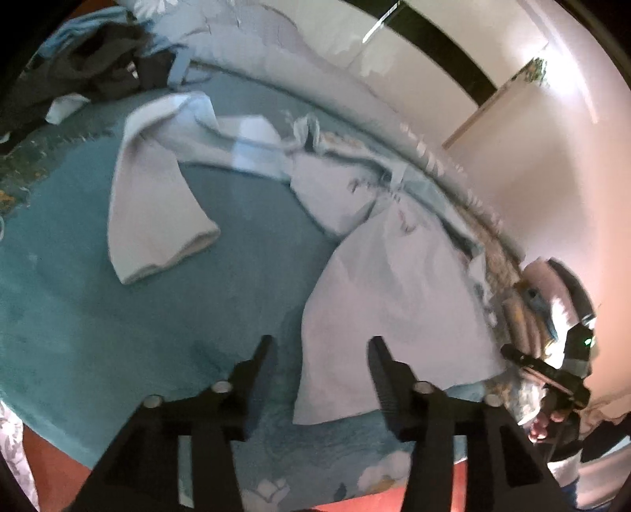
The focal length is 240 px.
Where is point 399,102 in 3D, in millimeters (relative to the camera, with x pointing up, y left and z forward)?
(1344, -630, 1466)

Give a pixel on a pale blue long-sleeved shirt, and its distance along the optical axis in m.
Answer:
(394, 283), 0.238 m

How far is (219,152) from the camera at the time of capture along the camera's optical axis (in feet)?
0.694

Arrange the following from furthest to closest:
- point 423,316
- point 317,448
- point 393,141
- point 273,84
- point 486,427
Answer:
point 393,141 > point 273,84 > point 423,316 > point 317,448 > point 486,427

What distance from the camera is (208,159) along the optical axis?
0.204 m

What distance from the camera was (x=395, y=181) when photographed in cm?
39.0

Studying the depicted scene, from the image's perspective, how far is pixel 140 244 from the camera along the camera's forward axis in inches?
4.86

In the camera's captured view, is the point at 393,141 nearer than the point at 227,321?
No

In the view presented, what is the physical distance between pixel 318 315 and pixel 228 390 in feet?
0.372

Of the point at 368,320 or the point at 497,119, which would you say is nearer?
the point at 368,320

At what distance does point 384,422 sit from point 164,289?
189 mm

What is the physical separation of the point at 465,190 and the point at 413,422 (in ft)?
2.827

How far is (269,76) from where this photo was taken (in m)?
0.428

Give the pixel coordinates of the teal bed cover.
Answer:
(98,314)

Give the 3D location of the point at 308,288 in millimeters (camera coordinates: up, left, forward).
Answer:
(-12, 9, 195)

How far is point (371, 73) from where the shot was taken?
129.5 cm

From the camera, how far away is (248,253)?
0.594ft

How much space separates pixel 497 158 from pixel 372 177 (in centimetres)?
314.7

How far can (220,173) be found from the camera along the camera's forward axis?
21.0 centimetres
